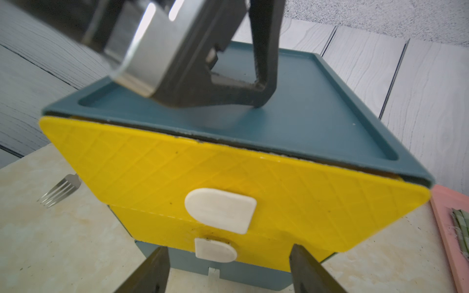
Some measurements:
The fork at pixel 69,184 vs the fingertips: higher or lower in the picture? In the picture, the fork at pixel 69,184 appears higher than the fingertips.
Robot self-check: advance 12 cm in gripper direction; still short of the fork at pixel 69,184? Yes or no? Yes.
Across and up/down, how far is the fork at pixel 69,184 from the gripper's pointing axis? It's 29.0 cm to the left and 8.5 cm down in the gripper's frame.
